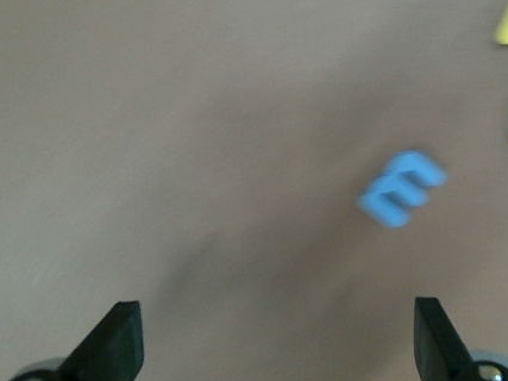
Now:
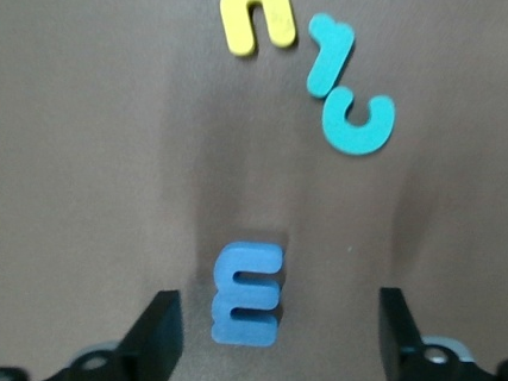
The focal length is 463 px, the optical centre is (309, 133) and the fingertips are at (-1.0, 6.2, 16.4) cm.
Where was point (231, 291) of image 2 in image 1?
[393, 179]
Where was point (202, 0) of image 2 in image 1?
out of view
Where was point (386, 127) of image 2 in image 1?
out of view
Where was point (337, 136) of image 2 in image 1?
out of view
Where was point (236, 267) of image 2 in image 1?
[408, 167]
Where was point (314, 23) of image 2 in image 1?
out of view
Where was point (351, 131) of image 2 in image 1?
out of view
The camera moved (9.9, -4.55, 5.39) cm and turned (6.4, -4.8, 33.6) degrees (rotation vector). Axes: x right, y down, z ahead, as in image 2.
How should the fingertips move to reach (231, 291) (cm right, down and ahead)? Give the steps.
In image 1: (393, 179)
Lens distortion: small
Corrected for the turn = (393, 179) rotated by (-6.4, 4.8, -33.6) degrees = (460, 163)
Parallax in x = 460 - 231 = 229 px
Pixels from centre = 460 - 309 = 151 px
Depth = (focal length · move right - pixels from centre · move ahead) / parallax = (463 · 9.9 - 151 · 5.39) / 229 = (4583.7 - 813.89) / 229 = 3769.81 / 229 = 16.5 cm
Right of the camera = (x - centre x) · depth / focal length = (231 - 309) · 16.5 / 463 = -2.8 cm
Down from the camera = (y - centre y) · depth / focal length = (291 - 133) · 16.5 / 463 = 5.6 cm
Offset = (right, down, depth) - fingertips = (-2.8, 5.6, 16.5) - (-1.0, 6.2, 16.4) = (-1.8, -0.6, 0.1) cm
Between the fingers? yes
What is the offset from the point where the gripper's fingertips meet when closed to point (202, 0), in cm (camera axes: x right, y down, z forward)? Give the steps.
In image 1: out of view, so can't triangulate
Depth ≈ 16.3 cm
Right of the camera = (x - centre x) · depth / focal length = (202 - 309) · 16.3 / 463 = -3.8 cm
Down from the camera = (y - centre y) · depth / focal length = (0 - 133) · 16.3 / 463 = -4.7 cm
Offset = (right, down, depth) - fingertips = (-3.8, -4.7, 16.3) - (-1.0, 6.2, 16.4) = (-2.8, -10.9, -0.1) cm
Between the fingers? no
